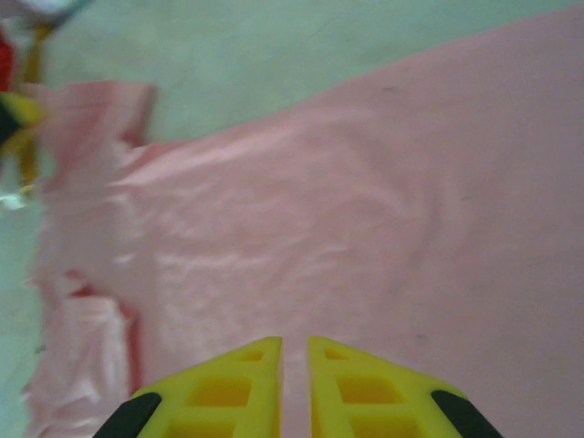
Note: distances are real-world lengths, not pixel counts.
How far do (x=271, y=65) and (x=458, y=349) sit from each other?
0.221 metres

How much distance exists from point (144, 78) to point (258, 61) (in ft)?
0.480

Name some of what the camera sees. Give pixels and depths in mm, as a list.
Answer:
- pink shirt (365,201): 217 mm

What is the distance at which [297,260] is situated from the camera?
9.51 inches

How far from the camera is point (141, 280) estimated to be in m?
0.338

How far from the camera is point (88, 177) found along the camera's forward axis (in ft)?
1.326

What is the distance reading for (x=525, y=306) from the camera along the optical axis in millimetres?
169

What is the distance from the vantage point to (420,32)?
202mm

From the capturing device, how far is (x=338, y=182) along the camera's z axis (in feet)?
0.745

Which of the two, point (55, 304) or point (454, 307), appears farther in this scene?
point (55, 304)

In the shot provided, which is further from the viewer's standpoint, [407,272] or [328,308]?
[328,308]

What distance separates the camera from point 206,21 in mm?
303

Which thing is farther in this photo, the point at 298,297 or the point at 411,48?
the point at 298,297

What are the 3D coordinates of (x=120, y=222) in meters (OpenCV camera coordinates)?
(-0.169, 0.002, 0.363)

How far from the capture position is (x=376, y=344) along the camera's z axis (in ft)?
0.684

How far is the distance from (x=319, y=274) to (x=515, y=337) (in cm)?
11.0

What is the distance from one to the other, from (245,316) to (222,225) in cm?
7.2

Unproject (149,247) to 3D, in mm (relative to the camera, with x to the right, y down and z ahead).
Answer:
(-129, 26, 334)
